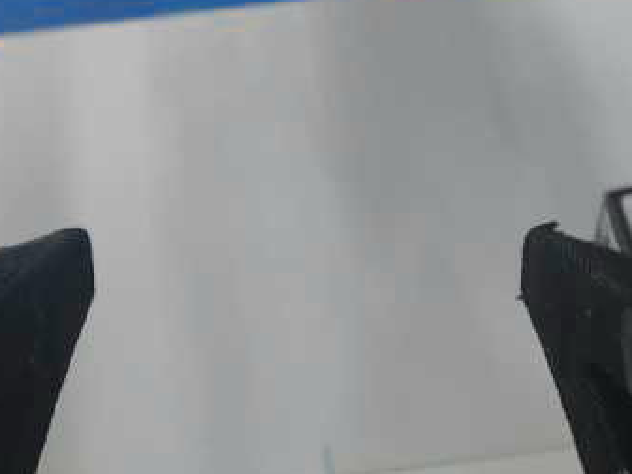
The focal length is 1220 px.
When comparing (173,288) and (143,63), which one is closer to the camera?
(173,288)

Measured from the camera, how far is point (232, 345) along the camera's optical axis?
1.375 ft

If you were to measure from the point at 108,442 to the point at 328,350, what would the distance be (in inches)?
3.12

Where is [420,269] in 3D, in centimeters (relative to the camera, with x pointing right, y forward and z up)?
(3.7, 43.4, -1.2)

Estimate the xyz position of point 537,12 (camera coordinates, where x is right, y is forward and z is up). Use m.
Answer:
(0.091, 0.507, 0.093)

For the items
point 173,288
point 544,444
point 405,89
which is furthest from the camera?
point 405,89

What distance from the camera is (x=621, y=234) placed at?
1.230ft

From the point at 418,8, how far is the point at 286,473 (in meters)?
0.21

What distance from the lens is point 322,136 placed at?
47.2 centimetres

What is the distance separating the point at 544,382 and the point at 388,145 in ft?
0.38

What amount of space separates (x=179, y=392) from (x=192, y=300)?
0.04 m

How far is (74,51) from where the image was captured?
50.2cm

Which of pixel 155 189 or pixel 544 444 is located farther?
pixel 155 189

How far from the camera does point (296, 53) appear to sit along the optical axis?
19.60 inches

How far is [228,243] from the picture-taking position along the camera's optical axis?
44.4 centimetres

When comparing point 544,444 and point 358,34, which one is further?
point 358,34

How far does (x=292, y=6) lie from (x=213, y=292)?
14.4 centimetres

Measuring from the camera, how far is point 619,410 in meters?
0.13

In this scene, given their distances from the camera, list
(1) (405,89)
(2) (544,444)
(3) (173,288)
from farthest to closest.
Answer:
1. (1) (405,89)
2. (3) (173,288)
3. (2) (544,444)

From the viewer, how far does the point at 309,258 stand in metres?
0.44

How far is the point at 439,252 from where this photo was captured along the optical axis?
43.8 cm

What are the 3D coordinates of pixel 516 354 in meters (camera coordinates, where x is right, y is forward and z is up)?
(0.067, 0.412, -0.039)

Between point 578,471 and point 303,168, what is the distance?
15.3 cm
